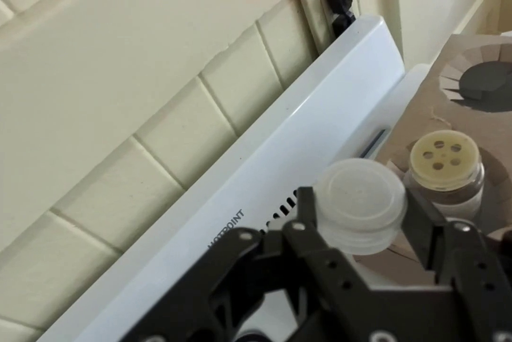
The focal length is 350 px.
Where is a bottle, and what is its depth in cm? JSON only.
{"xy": [446, 172], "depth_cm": 20.7}
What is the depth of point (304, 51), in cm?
42.3
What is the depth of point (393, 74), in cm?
43.6
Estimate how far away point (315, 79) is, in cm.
37.8
